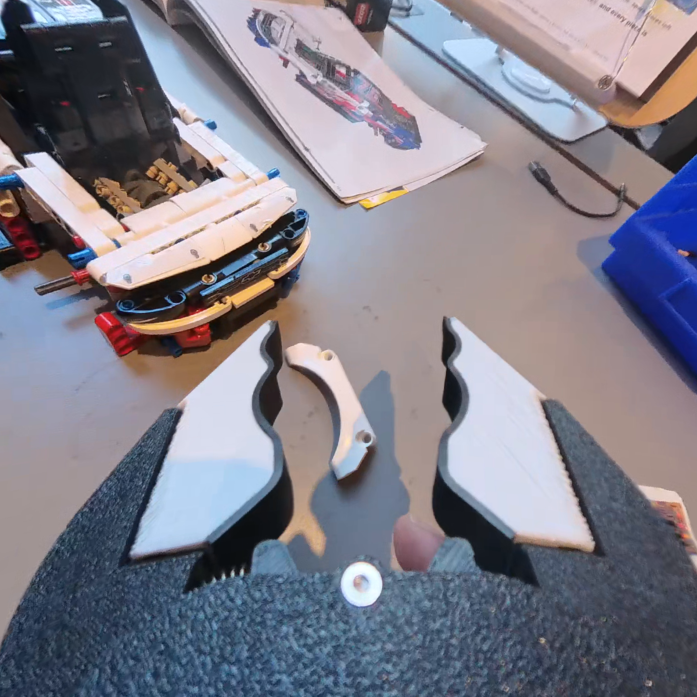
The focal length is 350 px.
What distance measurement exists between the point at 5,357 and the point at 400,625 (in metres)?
0.20

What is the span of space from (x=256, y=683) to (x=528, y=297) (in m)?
0.28

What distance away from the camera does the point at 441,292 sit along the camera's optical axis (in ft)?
0.82

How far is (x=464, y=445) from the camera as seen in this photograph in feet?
0.25

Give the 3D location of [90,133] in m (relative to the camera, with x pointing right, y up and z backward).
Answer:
(-0.117, 0.098, -0.172)

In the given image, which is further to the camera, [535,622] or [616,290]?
[616,290]

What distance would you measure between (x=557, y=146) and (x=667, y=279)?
0.25 meters

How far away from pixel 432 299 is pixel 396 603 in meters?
0.21

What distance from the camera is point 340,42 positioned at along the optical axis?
0.39 meters

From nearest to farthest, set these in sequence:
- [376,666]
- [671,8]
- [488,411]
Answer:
[376,666] < [488,411] < [671,8]

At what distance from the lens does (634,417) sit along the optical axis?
0.23m

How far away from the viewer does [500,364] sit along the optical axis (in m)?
0.10

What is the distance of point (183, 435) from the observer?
0.08 meters

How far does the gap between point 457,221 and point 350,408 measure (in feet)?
0.67

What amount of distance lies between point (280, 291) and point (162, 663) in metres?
0.18

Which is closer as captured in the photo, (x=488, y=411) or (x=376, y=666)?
(x=376, y=666)

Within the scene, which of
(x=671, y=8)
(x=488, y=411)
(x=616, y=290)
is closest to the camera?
(x=488, y=411)

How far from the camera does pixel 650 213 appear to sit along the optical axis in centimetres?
27.0

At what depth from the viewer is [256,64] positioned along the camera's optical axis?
11.95 inches

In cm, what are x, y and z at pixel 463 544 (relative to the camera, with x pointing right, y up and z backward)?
(2.0, -3.4, -5.8)

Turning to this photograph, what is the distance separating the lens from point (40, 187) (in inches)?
6.16

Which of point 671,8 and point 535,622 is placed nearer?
point 535,622

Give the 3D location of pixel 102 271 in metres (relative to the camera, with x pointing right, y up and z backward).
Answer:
(-0.095, 0.029, -0.145)
